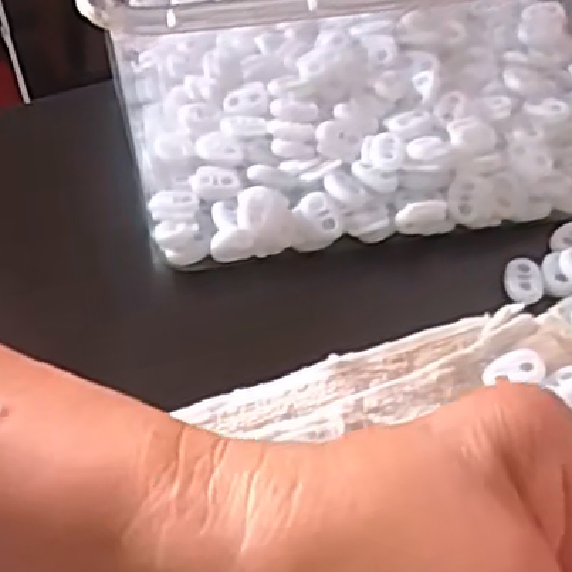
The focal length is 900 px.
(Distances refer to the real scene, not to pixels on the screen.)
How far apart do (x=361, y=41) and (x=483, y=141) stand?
0.08 m

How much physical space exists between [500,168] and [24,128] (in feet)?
0.73

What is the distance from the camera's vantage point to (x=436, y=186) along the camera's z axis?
1.347ft

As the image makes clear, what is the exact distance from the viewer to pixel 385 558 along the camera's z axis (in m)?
0.20

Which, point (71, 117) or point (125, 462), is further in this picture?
point (71, 117)

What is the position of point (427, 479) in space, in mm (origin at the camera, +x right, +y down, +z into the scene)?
(31, 43, 212)

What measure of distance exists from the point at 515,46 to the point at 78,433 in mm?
349

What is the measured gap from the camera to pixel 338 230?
389 millimetres

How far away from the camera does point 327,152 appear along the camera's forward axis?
408 millimetres

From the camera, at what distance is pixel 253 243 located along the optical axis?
0.38 m

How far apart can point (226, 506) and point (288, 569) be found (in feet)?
0.07

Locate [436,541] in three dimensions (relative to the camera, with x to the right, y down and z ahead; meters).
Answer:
(0.031, 0.054, 0.204)

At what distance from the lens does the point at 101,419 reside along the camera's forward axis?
0.23 metres

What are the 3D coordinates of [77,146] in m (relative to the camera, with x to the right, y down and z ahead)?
(-0.100, -0.067, 0.422)

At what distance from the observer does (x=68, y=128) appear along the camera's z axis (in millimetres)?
426

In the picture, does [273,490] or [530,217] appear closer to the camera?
[273,490]

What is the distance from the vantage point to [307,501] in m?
0.21

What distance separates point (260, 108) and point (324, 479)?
250 millimetres

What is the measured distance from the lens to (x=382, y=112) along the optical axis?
17.06 inches

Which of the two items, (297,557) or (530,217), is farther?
(530,217)
